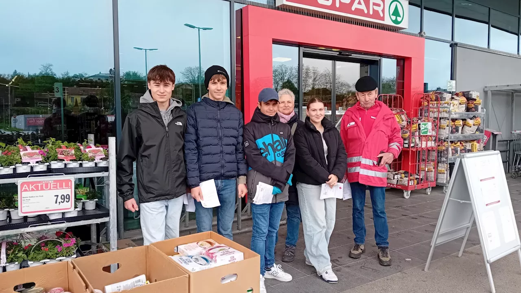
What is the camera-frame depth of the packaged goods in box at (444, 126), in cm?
702.0
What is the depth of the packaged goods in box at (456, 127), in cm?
728.1
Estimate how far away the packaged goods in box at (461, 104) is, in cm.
738.3
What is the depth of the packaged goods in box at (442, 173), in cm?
714.1
